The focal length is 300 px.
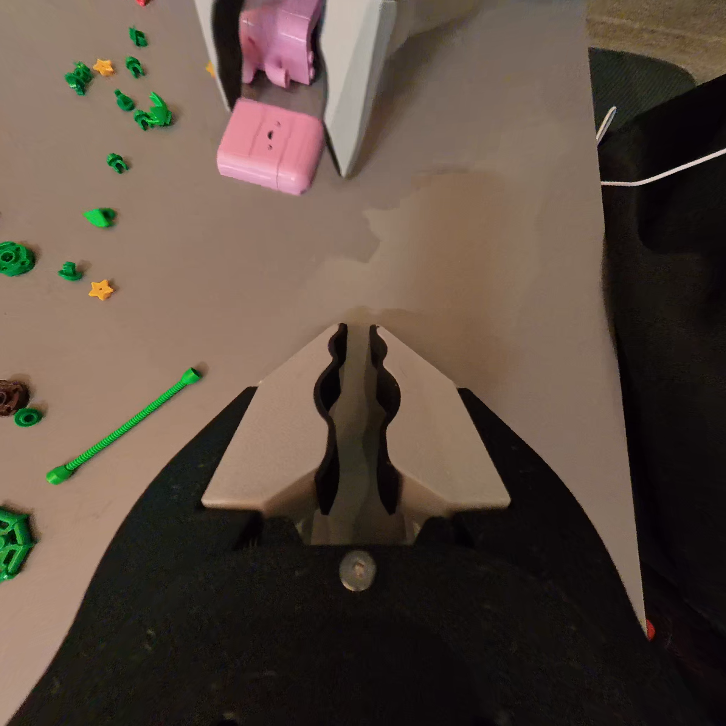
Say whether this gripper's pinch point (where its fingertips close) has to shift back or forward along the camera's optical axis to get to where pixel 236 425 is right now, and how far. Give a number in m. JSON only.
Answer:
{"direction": "back", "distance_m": 0.070}

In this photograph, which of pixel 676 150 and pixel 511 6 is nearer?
pixel 676 150

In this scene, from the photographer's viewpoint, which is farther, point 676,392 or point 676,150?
point 676,150

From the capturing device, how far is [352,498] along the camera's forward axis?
13.7cm

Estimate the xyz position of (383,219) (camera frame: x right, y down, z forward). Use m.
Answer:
(0.011, -0.080, 0.169)

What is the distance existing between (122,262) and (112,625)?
159mm

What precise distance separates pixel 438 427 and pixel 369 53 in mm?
140

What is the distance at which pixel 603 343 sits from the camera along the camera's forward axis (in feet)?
0.538

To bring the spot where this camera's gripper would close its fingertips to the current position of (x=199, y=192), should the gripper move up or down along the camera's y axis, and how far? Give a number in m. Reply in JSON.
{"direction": "up", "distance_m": 0.077}

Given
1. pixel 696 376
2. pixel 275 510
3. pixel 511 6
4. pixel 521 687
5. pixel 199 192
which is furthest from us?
pixel 511 6

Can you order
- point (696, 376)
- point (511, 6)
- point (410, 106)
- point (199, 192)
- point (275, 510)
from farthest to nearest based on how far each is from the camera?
1. point (511, 6)
2. point (410, 106)
3. point (199, 192)
4. point (696, 376)
5. point (275, 510)

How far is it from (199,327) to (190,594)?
4.92 inches

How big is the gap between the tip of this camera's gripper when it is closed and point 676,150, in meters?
0.212

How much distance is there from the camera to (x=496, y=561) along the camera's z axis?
2.04 inches

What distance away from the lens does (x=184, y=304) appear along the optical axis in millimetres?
149

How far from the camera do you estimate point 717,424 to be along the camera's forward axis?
0.129 m

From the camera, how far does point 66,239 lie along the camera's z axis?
15.1 centimetres

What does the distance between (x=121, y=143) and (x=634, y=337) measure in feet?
0.947

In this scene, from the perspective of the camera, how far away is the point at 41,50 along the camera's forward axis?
0.172 metres

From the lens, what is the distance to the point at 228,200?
6.43 inches

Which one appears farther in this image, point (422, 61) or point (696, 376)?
point (422, 61)

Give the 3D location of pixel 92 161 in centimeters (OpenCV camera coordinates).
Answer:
(-14.3, -10.6, 16.1)

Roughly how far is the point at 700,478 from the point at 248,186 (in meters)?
0.257

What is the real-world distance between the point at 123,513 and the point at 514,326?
202 mm

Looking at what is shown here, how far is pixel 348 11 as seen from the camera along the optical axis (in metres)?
0.108

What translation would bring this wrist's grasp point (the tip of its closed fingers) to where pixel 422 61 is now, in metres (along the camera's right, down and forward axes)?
(0.038, -0.179, 0.043)

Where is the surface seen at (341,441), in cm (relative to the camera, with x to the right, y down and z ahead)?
(-1.0, 3.6, 14.2)
